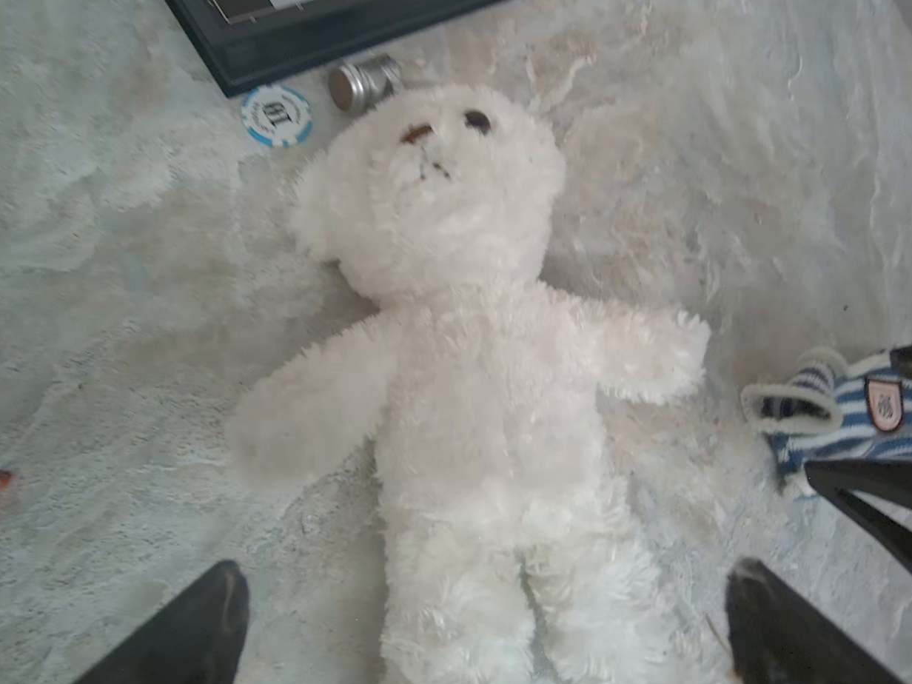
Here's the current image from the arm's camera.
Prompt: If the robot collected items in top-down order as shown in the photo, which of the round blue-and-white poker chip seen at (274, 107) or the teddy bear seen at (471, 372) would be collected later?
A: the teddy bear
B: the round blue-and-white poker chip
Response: A

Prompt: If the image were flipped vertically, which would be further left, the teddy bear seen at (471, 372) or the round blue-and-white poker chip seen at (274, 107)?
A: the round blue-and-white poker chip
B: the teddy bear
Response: A

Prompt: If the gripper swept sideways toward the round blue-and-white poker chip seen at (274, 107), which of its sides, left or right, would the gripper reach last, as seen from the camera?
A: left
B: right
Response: A

